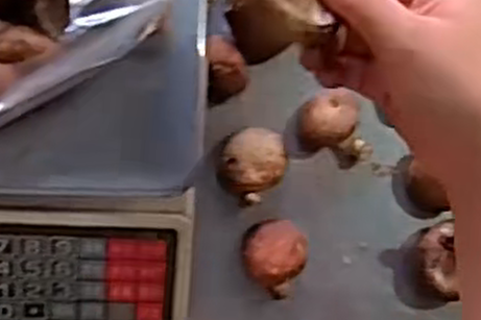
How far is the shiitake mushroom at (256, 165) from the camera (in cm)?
55.6
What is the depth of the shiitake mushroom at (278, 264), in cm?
55.2
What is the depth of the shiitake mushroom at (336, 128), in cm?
56.2
